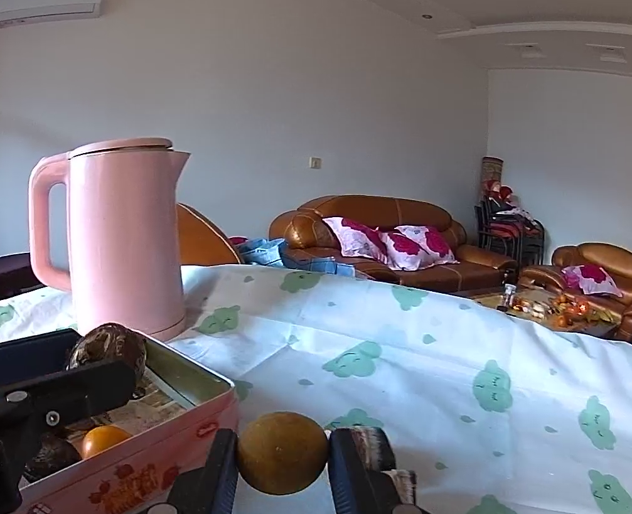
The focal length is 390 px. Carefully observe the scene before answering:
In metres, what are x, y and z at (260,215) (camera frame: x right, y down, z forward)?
(-0.407, -0.313, 2.841)

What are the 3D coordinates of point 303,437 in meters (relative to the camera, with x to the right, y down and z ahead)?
(-0.003, 0.051, 0.102)

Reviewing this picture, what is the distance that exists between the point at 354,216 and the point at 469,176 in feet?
6.803

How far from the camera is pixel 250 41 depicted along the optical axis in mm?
2564

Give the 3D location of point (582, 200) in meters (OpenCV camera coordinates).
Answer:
(2.854, -0.774, 3.426)

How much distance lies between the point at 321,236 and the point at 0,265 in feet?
6.644

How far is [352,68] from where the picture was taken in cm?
311.0

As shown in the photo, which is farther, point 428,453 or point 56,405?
point 428,453

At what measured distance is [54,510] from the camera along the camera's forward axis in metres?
0.127

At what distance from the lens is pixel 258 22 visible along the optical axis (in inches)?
100.85

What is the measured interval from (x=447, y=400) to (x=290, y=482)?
0.265 meters

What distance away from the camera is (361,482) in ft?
0.271

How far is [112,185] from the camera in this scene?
35.4cm

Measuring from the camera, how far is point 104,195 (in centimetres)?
35.4

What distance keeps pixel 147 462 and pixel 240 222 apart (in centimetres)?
264.6

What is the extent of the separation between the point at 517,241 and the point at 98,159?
3977mm

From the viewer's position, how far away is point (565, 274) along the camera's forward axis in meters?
2.871

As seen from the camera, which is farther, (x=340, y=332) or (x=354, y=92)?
(x=354, y=92)

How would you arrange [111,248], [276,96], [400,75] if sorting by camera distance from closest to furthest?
1. [111,248]
2. [276,96]
3. [400,75]

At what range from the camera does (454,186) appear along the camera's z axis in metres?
4.060

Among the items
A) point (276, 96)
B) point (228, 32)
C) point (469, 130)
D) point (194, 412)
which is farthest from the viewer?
point (469, 130)

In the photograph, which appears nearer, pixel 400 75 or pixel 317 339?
pixel 317 339

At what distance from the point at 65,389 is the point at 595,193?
4.492 meters
